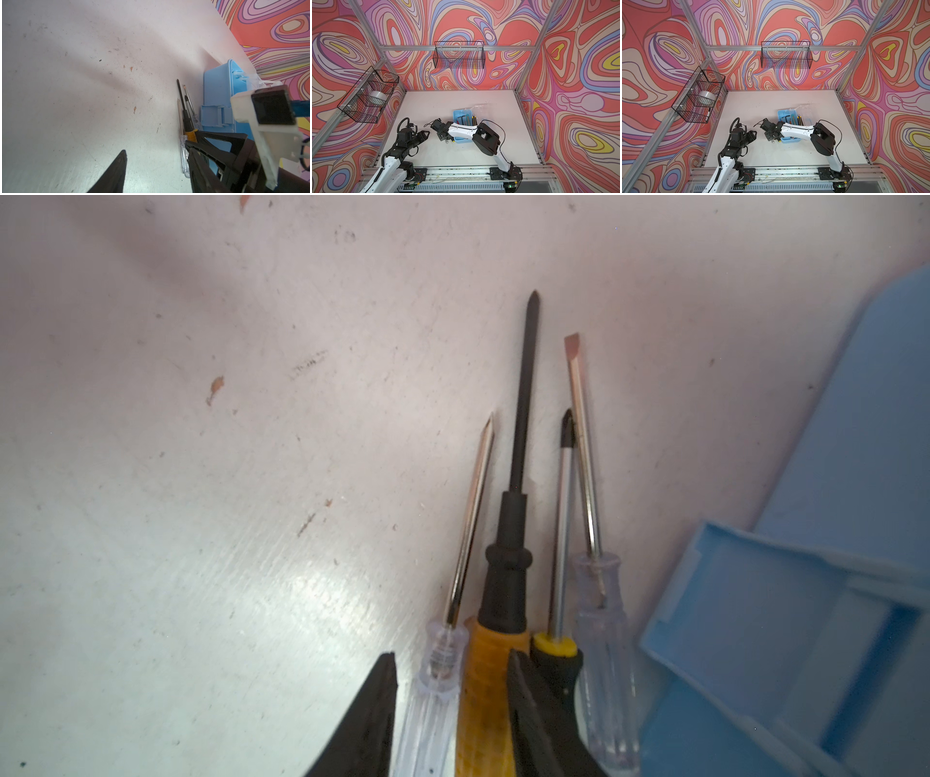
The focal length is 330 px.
Before grasping the screwdrivers at <507, 557>, should you move the gripper right? -> Yes.
What depth does the camera see the screwdrivers at <507, 557> at? Reply in plain English. -> 106 mm, roughly.
In the end effector frame, what up/down move lines me up with the screwdrivers at <507, 557>? Reply in plain English. -> It's 20 mm up.
